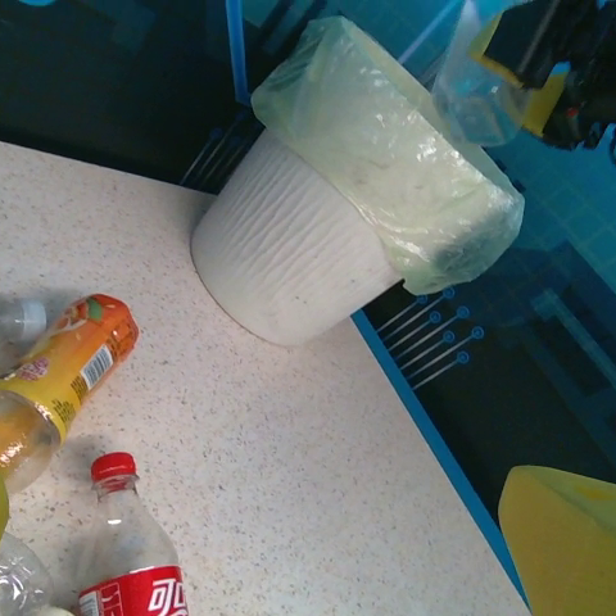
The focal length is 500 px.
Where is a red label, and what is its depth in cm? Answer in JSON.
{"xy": [152, 590], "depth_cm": 28.2}
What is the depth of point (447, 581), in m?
0.545
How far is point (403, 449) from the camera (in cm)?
65.6
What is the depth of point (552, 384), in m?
0.661
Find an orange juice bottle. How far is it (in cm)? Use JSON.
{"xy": [16, 424], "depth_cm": 30.4}
